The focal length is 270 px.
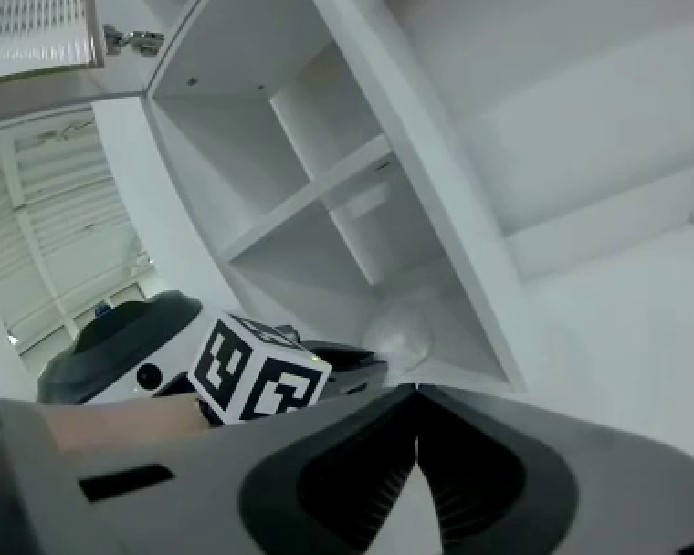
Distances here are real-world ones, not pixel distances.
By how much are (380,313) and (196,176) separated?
15.02 inches

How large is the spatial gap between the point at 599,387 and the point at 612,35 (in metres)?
0.458

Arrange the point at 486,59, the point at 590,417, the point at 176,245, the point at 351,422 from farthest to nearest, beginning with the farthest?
the point at 176,245, the point at 486,59, the point at 590,417, the point at 351,422

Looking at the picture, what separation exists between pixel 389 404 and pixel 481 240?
8.00 inches

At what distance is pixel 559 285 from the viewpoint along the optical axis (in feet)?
1.040

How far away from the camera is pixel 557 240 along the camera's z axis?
13.25 inches

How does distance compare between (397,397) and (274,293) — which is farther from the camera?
(274,293)

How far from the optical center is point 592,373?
179 mm

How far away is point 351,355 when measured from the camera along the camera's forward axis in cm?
33.7

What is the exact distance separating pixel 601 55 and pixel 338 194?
416 mm

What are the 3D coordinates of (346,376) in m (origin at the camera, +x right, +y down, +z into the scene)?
(-0.003, 0.103, 0.285)

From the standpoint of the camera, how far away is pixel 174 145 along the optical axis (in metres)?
0.327

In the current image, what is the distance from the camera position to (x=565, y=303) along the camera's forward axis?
0.283m

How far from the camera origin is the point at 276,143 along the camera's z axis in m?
0.463

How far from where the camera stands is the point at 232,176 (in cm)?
38.5

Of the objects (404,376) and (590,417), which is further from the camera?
(404,376)

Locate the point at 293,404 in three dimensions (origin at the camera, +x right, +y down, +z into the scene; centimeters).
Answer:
(-4.4, 9.7, 21.0)

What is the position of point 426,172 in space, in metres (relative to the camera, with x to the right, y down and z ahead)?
(0.053, -0.073, 0.179)

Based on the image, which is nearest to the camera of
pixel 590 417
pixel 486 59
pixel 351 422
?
pixel 351 422

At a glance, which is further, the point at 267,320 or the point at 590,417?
the point at 267,320

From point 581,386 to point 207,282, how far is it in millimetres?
1112

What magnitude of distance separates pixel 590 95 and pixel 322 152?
0.457 metres

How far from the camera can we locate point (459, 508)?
0.075 m
